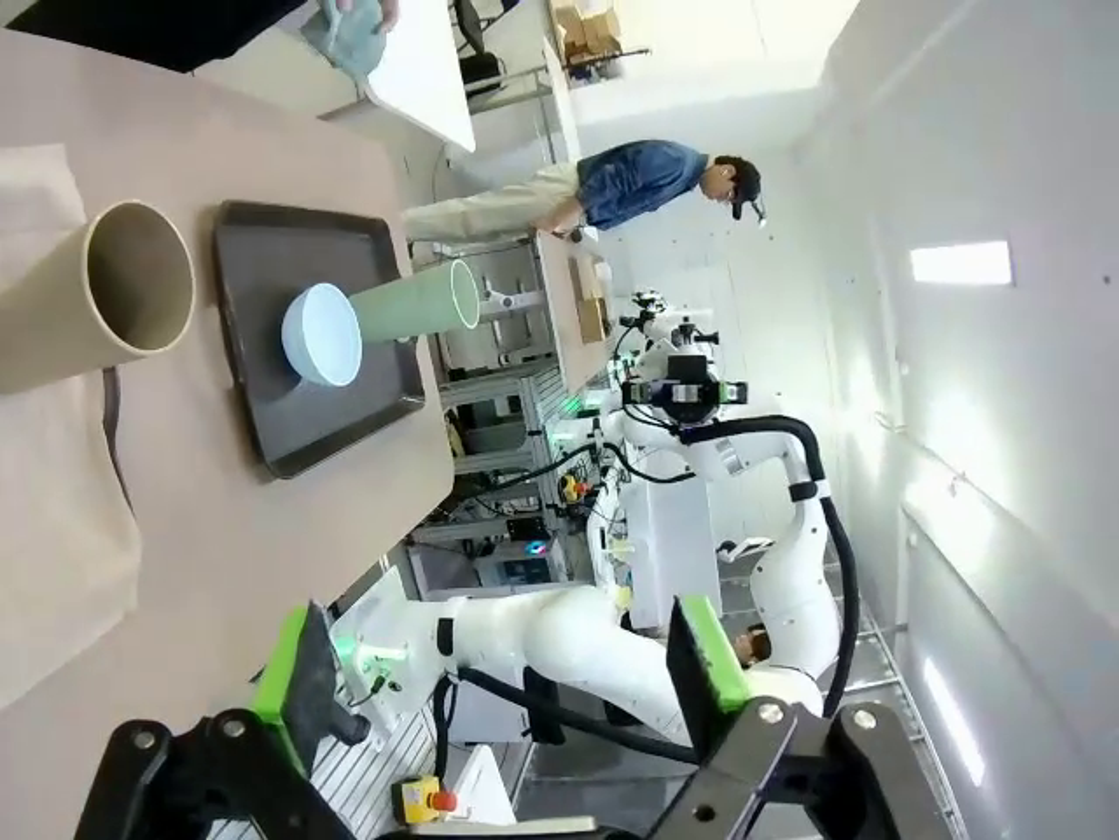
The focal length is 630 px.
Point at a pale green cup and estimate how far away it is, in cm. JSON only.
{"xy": [429, 301], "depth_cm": 73.7}
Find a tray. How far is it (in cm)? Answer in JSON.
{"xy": [273, 249], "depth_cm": 65.1}
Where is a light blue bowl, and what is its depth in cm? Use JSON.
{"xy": [320, 331], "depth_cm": 63.6}
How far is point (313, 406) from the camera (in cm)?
69.5
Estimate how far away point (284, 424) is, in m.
0.641
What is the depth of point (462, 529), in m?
2.548
